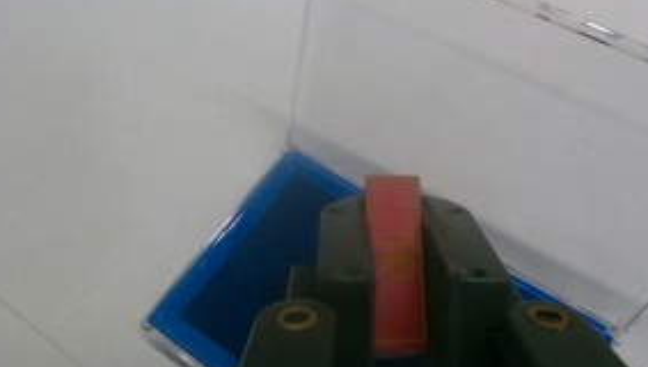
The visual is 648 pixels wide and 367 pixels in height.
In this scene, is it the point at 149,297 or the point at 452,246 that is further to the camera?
the point at 149,297

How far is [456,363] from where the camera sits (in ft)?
0.242

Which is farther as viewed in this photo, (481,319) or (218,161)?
(218,161)

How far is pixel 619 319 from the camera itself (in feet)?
0.567

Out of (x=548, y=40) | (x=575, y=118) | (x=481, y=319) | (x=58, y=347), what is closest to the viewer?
(x=481, y=319)

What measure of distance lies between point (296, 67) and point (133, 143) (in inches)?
3.21

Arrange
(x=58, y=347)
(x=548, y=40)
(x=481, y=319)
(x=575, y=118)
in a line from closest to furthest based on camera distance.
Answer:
(x=481, y=319) → (x=58, y=347) → (x=575, y=118) → (x=548, y=40)

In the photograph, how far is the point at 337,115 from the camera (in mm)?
225

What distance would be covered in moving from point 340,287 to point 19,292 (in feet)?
0.555

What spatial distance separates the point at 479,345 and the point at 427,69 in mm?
180

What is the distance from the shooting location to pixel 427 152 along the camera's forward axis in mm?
212

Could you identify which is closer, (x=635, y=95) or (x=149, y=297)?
(x=149, y=297)

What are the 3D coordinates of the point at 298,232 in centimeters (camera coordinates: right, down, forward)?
(-0.9, 1.8, 18.2)

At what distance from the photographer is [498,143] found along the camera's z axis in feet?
0.696

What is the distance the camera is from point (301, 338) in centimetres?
6.6

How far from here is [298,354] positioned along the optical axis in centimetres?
6.3

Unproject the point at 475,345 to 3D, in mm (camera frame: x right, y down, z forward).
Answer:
(23, 25, 74)

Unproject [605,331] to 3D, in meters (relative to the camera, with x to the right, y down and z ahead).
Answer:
(0.092, 0.048, 0.155)

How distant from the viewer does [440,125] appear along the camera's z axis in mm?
219

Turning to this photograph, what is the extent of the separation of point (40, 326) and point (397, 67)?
7.23 inches

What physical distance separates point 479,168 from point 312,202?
73 mm

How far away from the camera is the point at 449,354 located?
0.075 m
